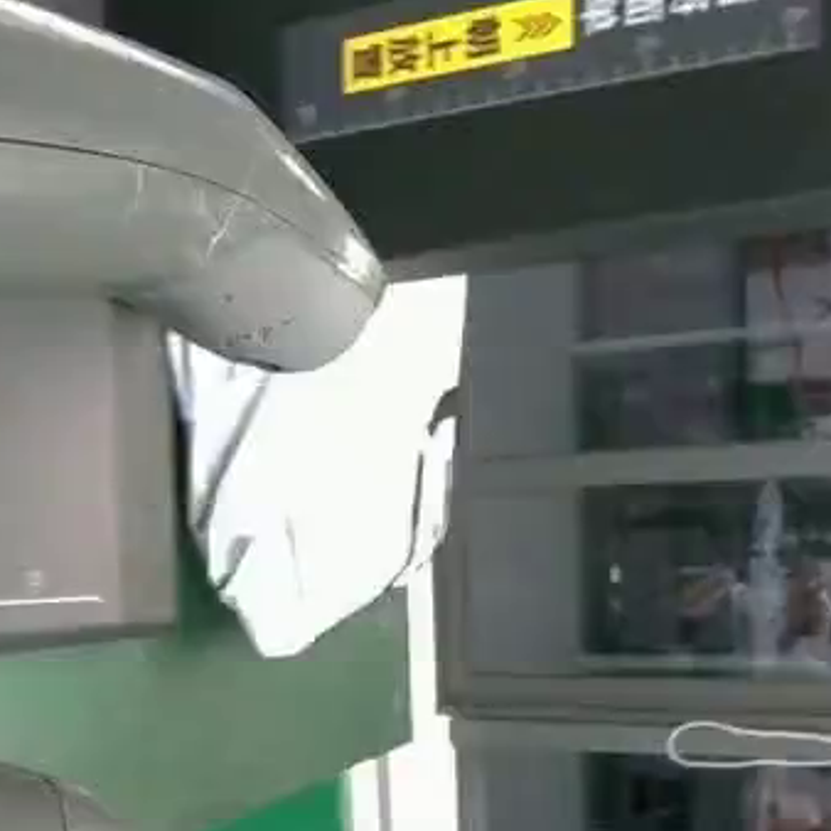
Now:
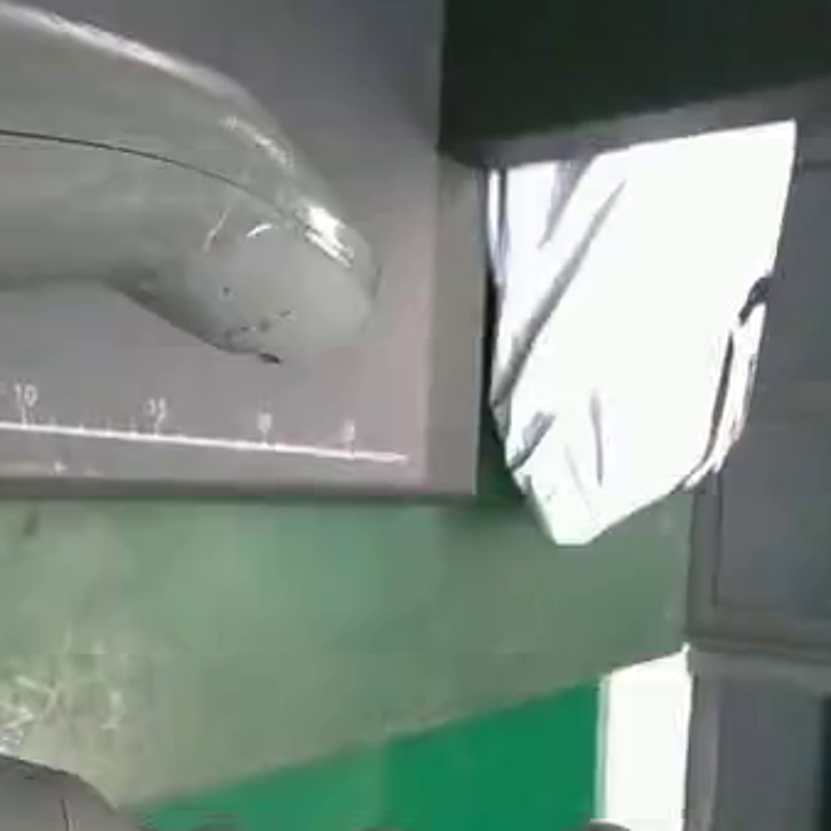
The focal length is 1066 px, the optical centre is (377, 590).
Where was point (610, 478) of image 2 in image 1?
[310, 594]
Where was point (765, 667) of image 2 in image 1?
[523, 729]
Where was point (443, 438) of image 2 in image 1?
[139, 573]
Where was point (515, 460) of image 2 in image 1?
[219, 581]
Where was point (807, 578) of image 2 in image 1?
[557, 640]
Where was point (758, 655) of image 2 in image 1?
[515, 719]
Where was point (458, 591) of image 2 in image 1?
[177, 712]
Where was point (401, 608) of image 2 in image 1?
[117, 737]
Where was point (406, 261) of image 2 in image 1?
[86, 410]
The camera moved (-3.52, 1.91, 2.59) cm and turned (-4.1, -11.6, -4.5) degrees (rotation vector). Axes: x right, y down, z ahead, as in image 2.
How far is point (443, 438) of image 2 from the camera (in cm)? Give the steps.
Match in image 1: (139, 573)
Lens distortion: small
Without the rotation = (139, 573) rotated by (4.1, 11.6, 4.5) degrees = (363, 488)
Parallax in x = 363 - 443 = -80 px
Pixels from centre = 363 - 377 = -14 px
Depth = (focal length * move right - pixels from centre * move ahead) / parallax = (1066 * (-3.52) - (-14) * 2.59) / (-80) = (-3752.32 - (-36.26)) / (-80) = -3716.06 / (-80) = 46.5 cm
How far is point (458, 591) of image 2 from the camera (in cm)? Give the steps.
Match in image 1: (177, 712)
Lens distortion: small
Without the rotation = (177, 712) rotated by (4.1, 11.6, 4.5) degrees = (390, 626)
Parallax in x = 390 - 458 = -68 px
Pixels from centre = 390 - 377 = 13 px
Depth = (focal length * move right - pixels from centre * move ahead) / parallax = (1066 * (-3.52) - 13 * 2.59) / (-68) = (-3752.32 - 33.67) / (-68) = -3785.99 / (-68) = 55.7 cm
